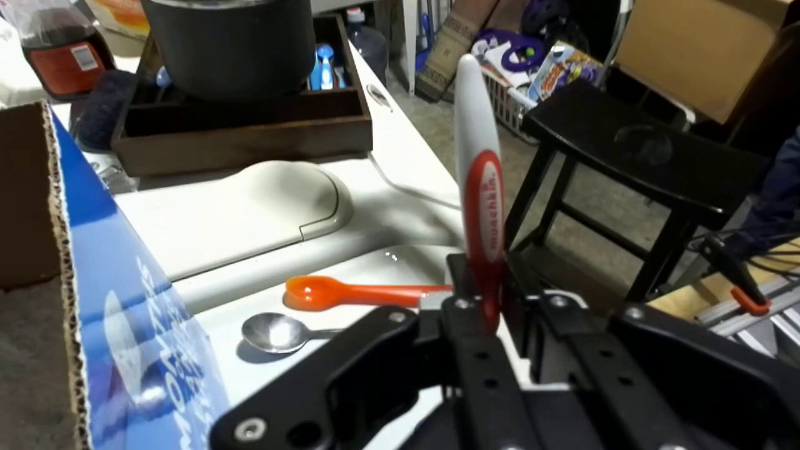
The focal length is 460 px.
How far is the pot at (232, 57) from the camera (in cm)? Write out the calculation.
True size ≈ 18.0 cm
Edges: (157, 51), (314, 51)
Size in pixels = 314 - 157 = 157 px
Depth = focal length * true size / size in pixels = 460 * 18.0 / 157 = 52.7 cm
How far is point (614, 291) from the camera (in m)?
1.569
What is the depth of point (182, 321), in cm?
31.0
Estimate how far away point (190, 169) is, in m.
0.552
